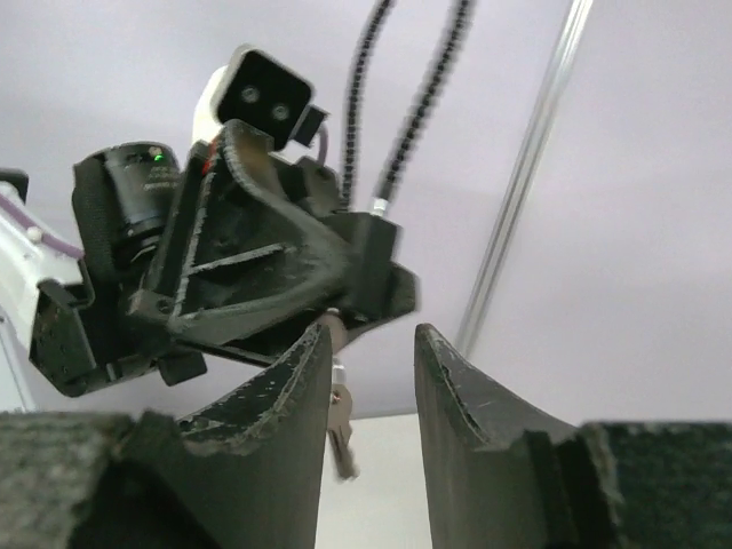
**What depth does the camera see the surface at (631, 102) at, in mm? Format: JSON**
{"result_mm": 796}

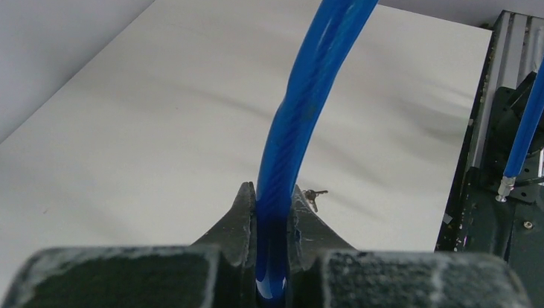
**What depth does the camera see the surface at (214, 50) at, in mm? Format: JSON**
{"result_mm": 635}

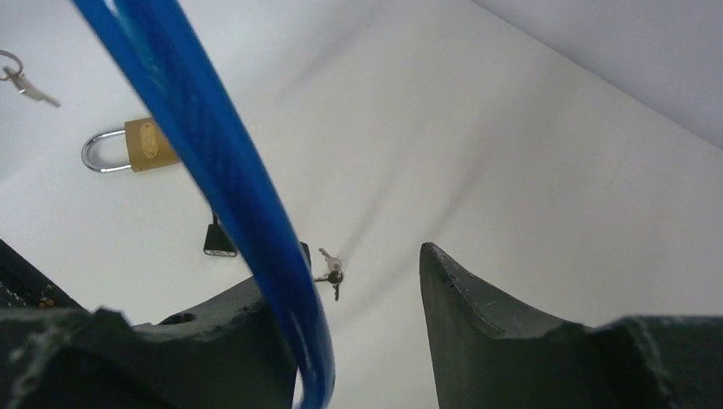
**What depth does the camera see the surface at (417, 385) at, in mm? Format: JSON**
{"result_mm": 383}

